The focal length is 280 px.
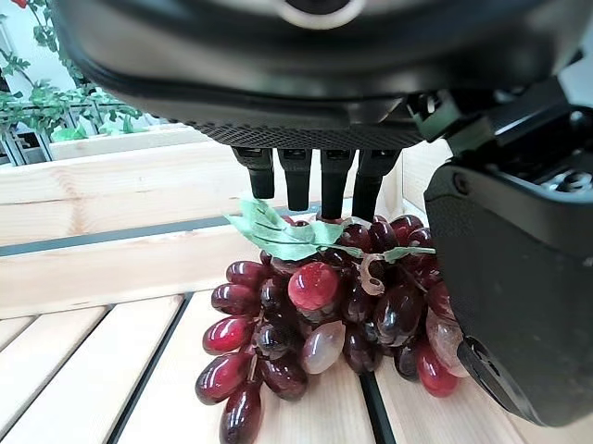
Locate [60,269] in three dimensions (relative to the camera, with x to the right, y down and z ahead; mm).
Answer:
(-231, 35, 260)

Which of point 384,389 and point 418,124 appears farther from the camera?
point 384,389

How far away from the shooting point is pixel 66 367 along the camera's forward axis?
0.193 meters

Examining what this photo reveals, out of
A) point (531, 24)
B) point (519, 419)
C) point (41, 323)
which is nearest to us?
point (531, 24)

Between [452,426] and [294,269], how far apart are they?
100 mm

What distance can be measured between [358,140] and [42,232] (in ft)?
1.001

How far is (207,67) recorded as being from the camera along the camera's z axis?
50mm

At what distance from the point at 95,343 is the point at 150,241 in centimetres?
9.0

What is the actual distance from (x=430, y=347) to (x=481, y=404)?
0.034 m

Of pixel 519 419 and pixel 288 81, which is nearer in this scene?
pixel 288 81

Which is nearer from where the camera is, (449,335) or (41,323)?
(449,335)

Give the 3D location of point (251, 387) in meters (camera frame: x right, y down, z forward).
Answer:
(-0.030, 0.079, 0.143)

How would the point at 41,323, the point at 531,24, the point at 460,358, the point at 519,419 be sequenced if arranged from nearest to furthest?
the point at 531,24
the point at 460,358
the point at 519,419
the point at 41,323

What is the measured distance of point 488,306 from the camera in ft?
0.226

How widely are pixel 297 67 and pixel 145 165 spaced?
23.4 cm

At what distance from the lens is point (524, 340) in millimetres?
64

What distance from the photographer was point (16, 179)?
233 millimetres

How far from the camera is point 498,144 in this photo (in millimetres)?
53

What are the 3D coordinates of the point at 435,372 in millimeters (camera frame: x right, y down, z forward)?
(56, 64, 129)

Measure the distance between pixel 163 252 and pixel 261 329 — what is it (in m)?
0.163

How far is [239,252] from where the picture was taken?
26.8 centimetres

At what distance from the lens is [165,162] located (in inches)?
9.36

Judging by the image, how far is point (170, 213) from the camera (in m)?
0.252
